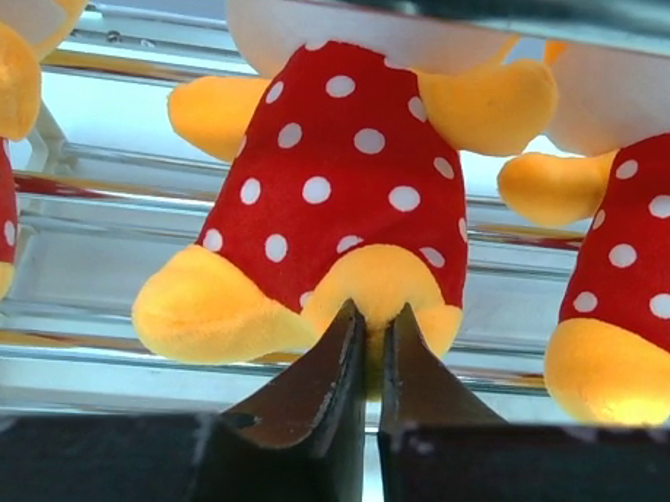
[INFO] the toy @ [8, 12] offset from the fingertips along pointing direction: 2.7 in.
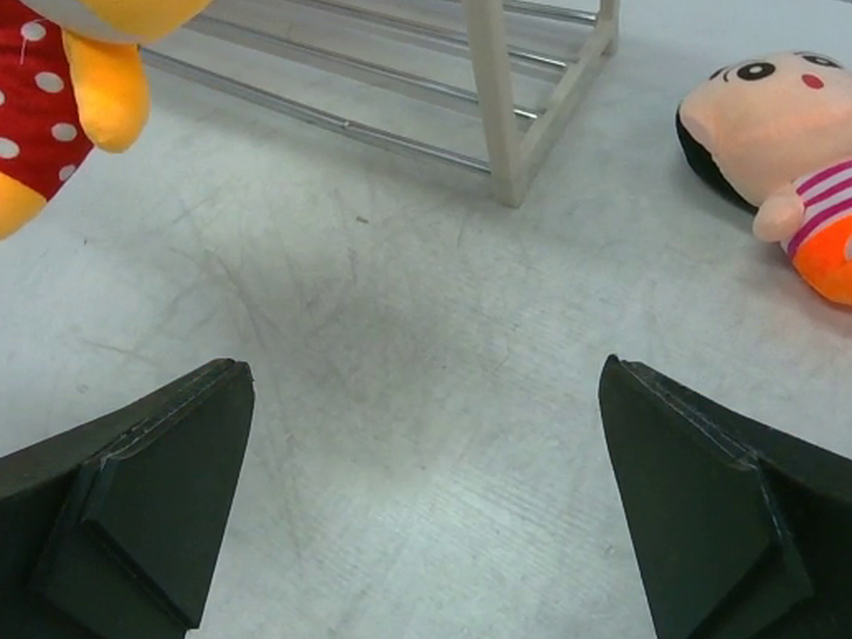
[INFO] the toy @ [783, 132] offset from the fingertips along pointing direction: 8.7 in.
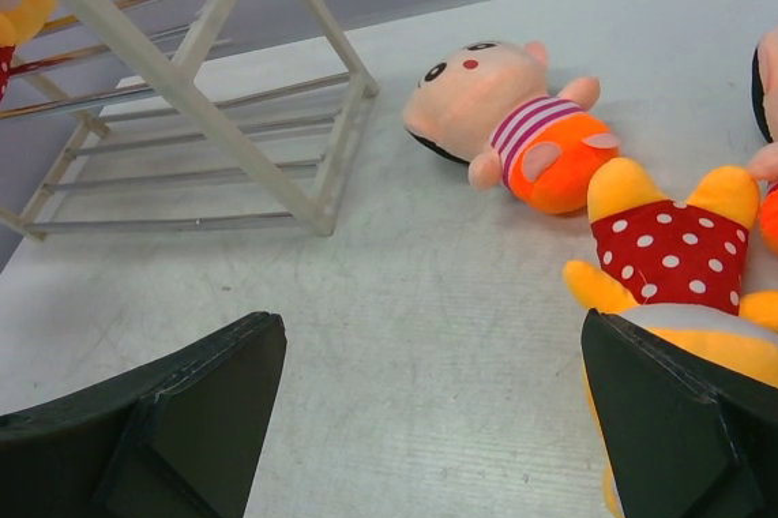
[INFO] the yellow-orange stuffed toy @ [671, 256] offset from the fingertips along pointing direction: 4.1 in.
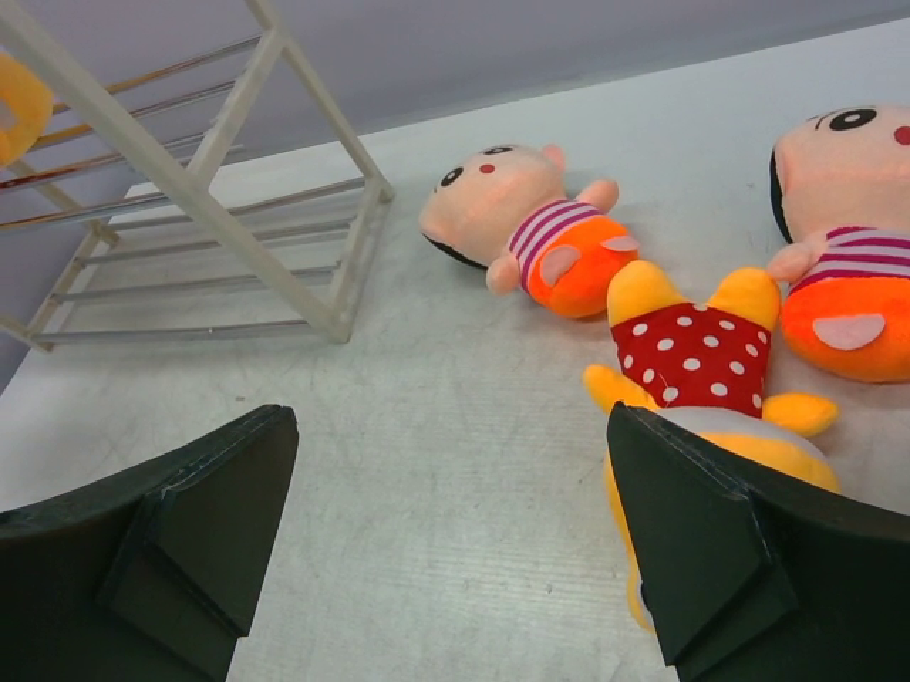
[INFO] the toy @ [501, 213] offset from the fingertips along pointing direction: 9.7 in.
